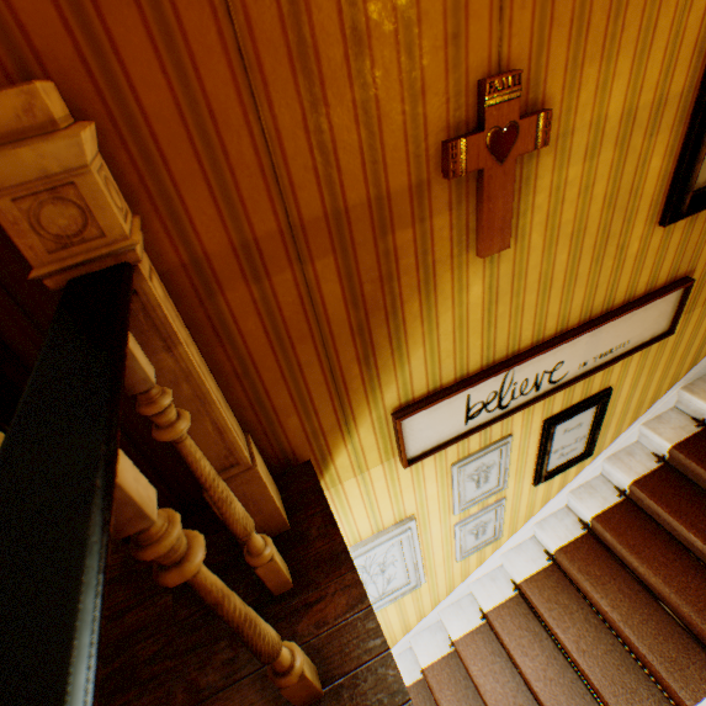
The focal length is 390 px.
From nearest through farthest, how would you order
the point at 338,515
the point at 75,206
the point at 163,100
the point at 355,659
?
the point at 75,206, the point at 163,100, the point at 355,659, the point at 338,515

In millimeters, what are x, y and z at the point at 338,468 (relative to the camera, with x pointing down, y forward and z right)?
(597, 2061, -80)

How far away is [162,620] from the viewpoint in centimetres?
149

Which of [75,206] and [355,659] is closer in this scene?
[75,206]

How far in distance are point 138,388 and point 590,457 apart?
3554 millimetres

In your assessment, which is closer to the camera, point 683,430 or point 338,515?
point 338,515

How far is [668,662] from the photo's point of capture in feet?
9.01

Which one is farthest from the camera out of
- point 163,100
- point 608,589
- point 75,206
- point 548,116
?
point 608,589

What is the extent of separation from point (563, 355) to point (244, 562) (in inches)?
77.0

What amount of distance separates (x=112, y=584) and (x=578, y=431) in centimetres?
295

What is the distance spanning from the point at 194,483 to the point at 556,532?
3164 mm

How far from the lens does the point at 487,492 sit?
285 centimetres

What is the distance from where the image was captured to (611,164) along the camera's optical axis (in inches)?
66.4

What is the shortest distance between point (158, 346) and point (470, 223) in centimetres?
122

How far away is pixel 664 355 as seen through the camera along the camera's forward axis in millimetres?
2859

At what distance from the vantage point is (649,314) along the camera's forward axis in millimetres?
2420

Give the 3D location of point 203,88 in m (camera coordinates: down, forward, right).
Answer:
(-0.68, 0.99, -0.39)

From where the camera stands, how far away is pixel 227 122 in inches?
41.3

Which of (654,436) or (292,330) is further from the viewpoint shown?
(654,436)

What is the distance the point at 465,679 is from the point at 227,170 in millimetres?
4401

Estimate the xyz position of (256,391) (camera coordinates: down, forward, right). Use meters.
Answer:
(0.15, 1.58, -0.39)

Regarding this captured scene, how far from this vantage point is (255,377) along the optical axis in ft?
5.06

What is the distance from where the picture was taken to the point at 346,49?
1068 mm
